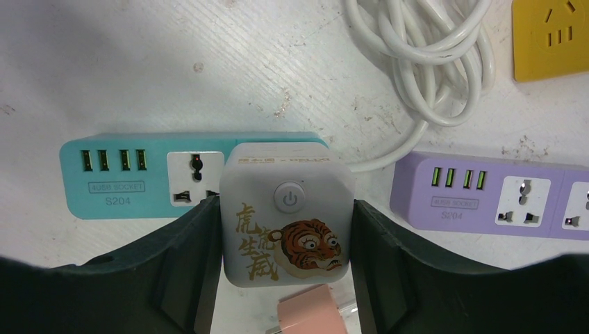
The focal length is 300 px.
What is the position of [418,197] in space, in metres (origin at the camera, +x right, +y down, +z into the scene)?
(0.082, 0.020, 0.195)

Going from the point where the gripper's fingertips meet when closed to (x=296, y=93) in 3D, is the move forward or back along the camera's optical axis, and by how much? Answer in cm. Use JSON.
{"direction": "forward", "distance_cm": 5.8}

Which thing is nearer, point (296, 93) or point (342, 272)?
point (342, 272)

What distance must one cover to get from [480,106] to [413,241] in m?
0.176

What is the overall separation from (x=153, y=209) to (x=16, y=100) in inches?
4.67

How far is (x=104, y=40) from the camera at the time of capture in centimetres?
19.2

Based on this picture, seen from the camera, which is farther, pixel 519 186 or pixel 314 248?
pixel 519 186

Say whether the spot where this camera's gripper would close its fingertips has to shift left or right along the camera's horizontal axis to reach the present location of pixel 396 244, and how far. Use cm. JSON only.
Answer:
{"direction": "right", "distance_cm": 3.3}

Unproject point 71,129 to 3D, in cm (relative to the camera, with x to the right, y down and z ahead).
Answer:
(-14.9, -2.5, 20.1)

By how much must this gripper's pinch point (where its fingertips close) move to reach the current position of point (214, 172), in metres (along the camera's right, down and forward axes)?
(-0.044, -0.014, 0.033)

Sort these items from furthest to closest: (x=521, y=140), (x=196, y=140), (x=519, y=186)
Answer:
(x=521, y=140) → (x=519, y=186) → (x=196, y=140)

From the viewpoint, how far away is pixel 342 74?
0.207 meters

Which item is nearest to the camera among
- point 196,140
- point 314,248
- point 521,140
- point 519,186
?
point 314,248

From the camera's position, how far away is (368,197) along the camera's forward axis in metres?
0.225

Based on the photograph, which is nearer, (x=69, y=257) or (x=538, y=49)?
(x=538, y=49)

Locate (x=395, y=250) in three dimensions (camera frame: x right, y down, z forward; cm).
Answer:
(2.8, 2.3, 8.2)

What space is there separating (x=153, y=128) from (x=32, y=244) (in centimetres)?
12.3

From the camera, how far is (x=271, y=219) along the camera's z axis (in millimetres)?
123

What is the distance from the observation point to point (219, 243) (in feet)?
0.434

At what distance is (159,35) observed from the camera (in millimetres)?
194

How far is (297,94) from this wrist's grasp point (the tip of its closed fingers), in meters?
0.089

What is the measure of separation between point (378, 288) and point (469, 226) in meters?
0.140

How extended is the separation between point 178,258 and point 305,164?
0.198 feet

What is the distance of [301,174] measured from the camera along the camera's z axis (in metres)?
0.123

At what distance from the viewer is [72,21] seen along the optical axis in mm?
188

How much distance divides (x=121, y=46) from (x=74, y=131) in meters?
0.065

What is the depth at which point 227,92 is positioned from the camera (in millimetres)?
204
